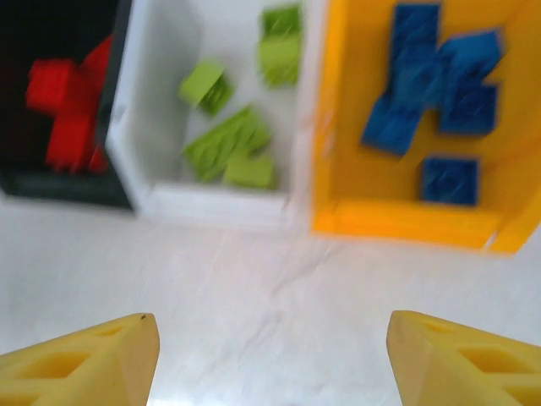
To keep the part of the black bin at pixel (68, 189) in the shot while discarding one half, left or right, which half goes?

right

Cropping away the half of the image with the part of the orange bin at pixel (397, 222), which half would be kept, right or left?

left

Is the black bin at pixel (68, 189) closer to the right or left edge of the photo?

left

